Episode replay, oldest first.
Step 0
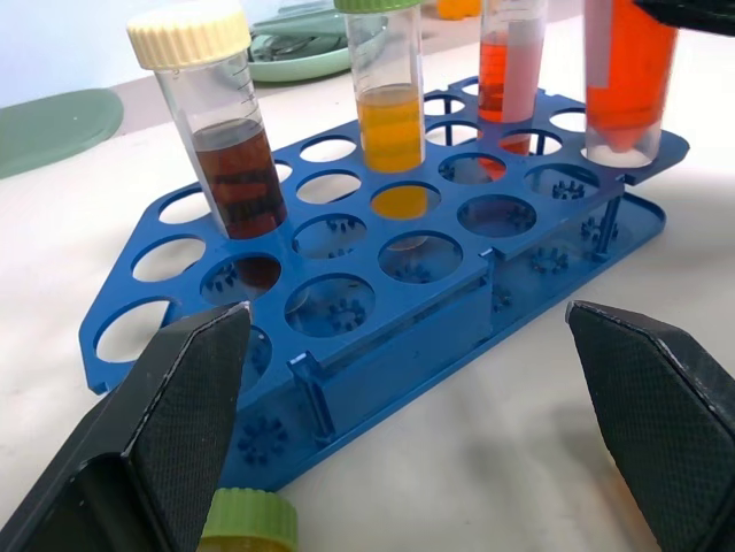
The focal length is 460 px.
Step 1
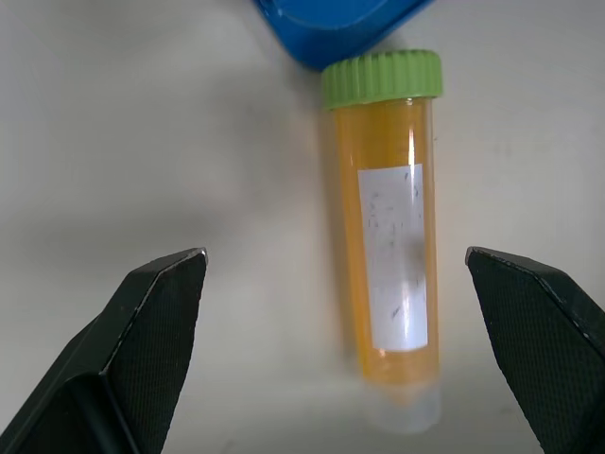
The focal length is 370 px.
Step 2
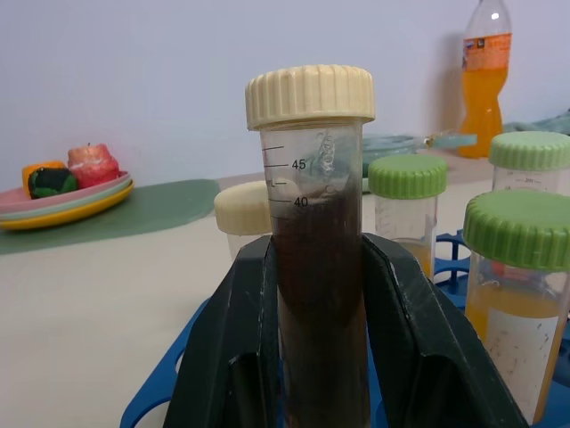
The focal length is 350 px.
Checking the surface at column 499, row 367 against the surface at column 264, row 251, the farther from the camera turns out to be the surface at column 499, row 367.
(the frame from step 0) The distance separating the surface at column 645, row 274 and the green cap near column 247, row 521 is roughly eighteen centimetres.
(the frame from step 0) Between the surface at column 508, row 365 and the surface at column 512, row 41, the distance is fourteen centimetres.
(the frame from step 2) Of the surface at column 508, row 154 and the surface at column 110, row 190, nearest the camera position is the surface at column 508, row 154.
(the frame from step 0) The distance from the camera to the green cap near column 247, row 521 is eleven centimetres.
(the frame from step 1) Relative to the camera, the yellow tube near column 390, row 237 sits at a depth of eleven centimetres.
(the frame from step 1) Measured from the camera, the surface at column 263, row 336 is fourteen centimetres away.
